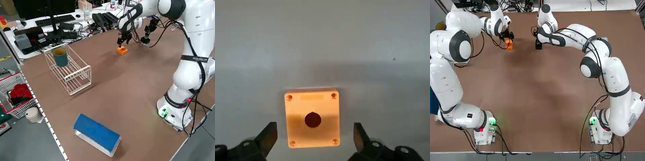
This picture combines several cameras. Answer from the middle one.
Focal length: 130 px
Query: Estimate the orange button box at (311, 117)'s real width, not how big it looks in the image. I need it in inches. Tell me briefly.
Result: 2.8 inches wide.
